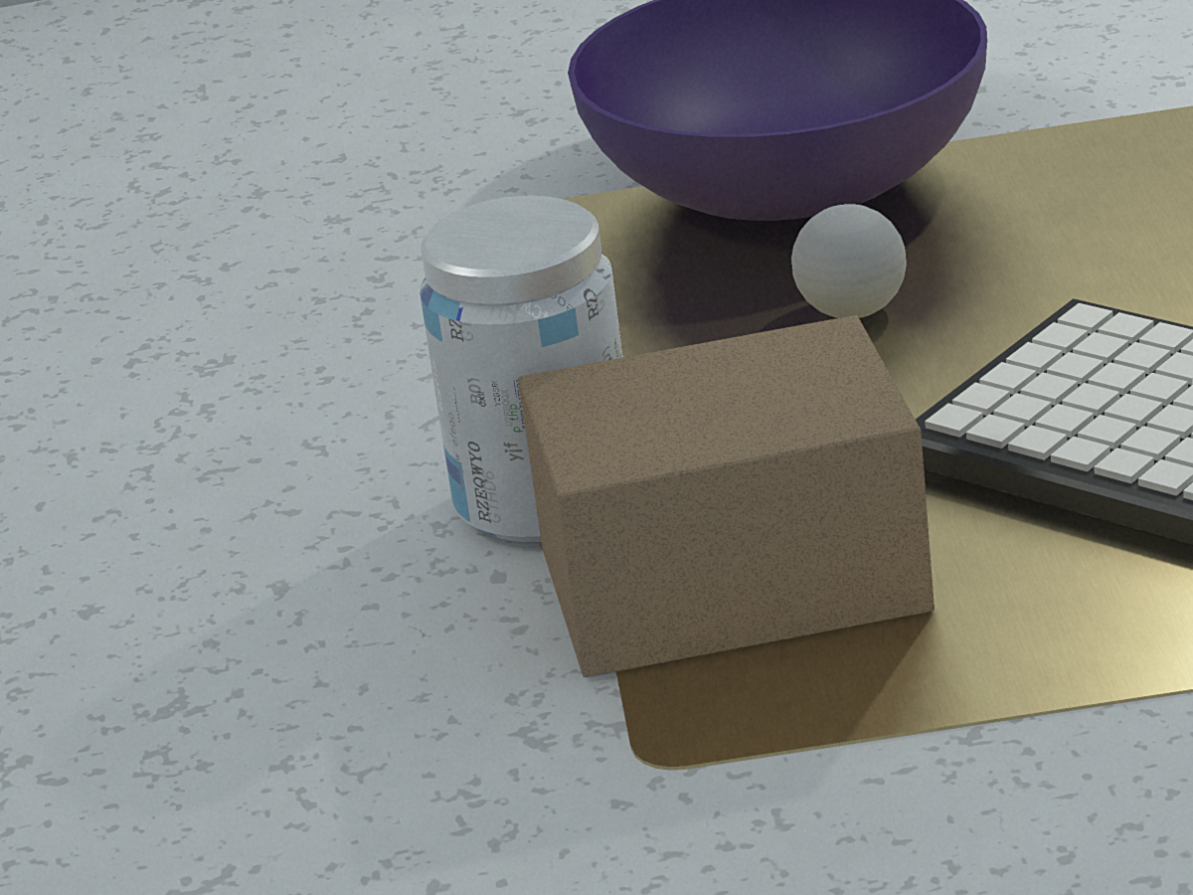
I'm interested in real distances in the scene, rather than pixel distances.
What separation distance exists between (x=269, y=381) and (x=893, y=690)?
14.79 inches

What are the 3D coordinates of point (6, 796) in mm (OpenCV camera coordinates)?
(-206, 122, 1174)

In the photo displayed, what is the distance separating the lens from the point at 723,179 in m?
1.451

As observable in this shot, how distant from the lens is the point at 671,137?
144.6 centimetres

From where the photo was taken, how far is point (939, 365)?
1370mm

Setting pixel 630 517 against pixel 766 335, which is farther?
pixel 766 335

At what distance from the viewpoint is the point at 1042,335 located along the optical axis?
1.346m

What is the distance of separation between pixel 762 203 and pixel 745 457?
317 mm

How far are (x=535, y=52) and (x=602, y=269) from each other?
1.593ft

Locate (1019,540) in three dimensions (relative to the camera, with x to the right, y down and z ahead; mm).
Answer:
(157, 34, 1243)

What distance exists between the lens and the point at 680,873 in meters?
1.089

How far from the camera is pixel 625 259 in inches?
58.72

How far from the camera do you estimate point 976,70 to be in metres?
1.478

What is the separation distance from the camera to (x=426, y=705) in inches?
47.01

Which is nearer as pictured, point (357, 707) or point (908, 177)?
point (357, 707)

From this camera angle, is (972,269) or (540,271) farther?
(972,269)

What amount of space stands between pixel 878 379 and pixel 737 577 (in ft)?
0.292
